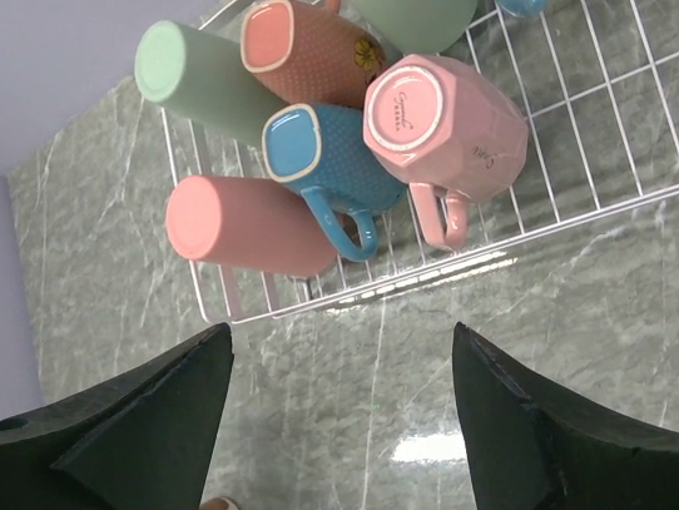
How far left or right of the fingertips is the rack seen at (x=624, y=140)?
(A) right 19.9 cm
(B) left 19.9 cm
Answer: A
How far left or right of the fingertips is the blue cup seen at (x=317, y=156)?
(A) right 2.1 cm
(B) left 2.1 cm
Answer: B
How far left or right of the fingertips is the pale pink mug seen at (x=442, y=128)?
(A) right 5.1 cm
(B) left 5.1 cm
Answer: A
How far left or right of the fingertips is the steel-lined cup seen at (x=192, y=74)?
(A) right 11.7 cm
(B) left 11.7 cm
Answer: B
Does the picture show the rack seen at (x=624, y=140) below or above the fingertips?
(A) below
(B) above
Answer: B
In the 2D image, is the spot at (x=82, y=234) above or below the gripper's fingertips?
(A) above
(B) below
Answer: A
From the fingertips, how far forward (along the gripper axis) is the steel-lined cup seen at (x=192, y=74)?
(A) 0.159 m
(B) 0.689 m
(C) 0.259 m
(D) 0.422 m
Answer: C
